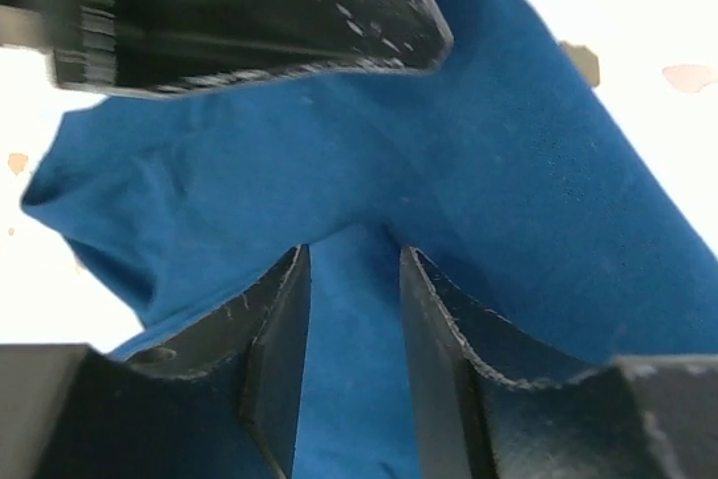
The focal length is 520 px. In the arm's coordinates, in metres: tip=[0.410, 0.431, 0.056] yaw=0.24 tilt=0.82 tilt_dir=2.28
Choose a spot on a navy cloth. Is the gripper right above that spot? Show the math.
Navy cloth: pixel (490, 163)
Where the gripper would land: (389, 238)
Error right in the picture ≈ 0.033 m
Error up in the picture ≈ 0.027 m
Picture right, in the arm's axes = (cos(yaw), sin(yaw)) = (cos(0.24), sin(0.24)) = (0.971, 0.238)
Picture up, in the arm's axes = (-sin(yaw), cos(yaw)) = (-0.238, 0.971)
Move = error right × picture right + error up × picture up = 0.033 × (0.971, 0.238) + 0.027 × (-0.238, 0.971) = (0.026, 0.034) m
Target = tip + move = (0.410, 0.431) + (0.026, 0.034) = (0.436, 0.465) m
Length of the move = √(0.026² + 0.034²) = 0.043 m
Lined up (within 0.02 m)? 0.043 ≥ 0.02, so no
